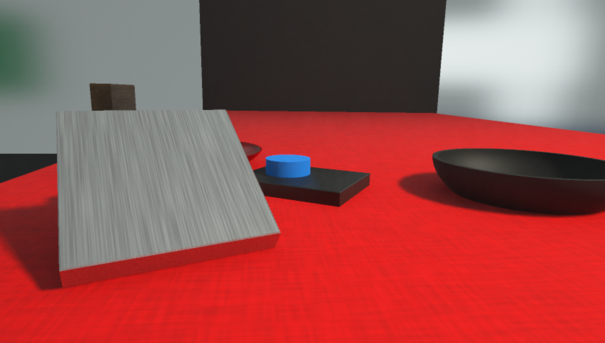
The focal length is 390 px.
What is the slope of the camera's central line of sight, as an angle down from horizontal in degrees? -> 11
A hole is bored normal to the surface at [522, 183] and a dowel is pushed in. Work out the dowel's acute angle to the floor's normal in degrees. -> 77
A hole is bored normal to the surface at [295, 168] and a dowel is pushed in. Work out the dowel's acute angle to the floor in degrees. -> 0
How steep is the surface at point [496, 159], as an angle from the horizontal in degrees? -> 65
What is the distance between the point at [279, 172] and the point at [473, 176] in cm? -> 12.8
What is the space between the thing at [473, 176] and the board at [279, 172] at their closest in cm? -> 4.7
